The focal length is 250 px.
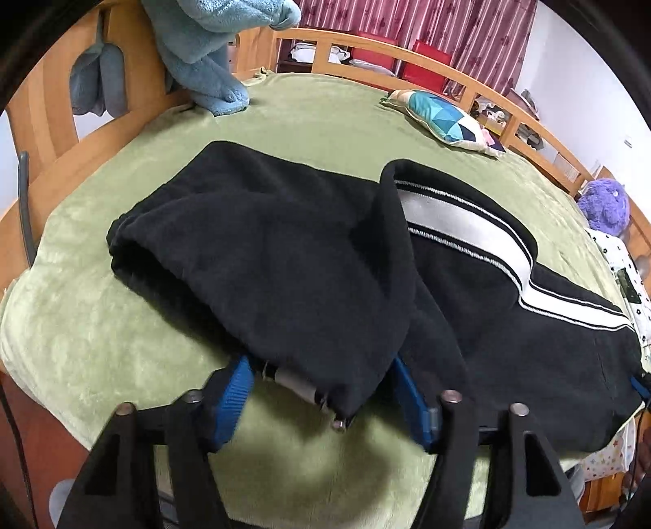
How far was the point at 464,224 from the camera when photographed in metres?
0.19

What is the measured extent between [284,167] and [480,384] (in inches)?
10.98

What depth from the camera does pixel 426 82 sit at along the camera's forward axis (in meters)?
1.47

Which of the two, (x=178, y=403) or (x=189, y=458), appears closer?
(x=189, y=458)

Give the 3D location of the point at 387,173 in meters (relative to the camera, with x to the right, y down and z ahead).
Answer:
(0.049, -0.083, 0.172)

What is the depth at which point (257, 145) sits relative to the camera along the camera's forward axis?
0.33 meters

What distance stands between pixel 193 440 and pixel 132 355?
0.359 ft

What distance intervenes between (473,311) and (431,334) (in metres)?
0.07

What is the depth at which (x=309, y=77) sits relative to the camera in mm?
746

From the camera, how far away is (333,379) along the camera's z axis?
109mm

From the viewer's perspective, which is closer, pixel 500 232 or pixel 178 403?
pixel 178 403

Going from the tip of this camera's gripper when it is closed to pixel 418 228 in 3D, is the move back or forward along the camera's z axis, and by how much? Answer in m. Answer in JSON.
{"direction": "forward", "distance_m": 0.069}

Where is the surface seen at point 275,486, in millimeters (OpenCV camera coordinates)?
(-25, 110, 101)

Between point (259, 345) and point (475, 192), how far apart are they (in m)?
0.21

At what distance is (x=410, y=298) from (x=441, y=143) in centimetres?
60.9

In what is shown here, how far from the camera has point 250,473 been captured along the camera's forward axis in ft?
0.34

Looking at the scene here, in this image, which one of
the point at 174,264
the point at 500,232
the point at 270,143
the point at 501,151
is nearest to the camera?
the point at 174,264

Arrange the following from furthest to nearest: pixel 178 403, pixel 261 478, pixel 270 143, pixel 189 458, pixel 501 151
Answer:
pixel 501 151 → pixel 270 143 → pixel 261 478 → pixel 178 403 → pixel 189 458

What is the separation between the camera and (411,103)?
575mm

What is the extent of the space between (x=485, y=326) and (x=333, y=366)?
150mm

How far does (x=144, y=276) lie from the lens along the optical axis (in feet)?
0.50

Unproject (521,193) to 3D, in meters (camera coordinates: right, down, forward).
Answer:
(0.554, -0.248, 0.499)

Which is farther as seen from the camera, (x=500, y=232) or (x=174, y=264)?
(x=500, y=232)

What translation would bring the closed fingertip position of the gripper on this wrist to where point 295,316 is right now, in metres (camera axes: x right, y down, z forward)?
(-0.014, -0.017, 0.003)

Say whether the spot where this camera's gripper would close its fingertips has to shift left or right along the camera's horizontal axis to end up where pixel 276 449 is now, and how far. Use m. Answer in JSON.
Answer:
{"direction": "left", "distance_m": 0.025}

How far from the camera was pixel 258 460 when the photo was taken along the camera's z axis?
0.11 m

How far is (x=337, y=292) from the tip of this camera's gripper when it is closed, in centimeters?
3.5
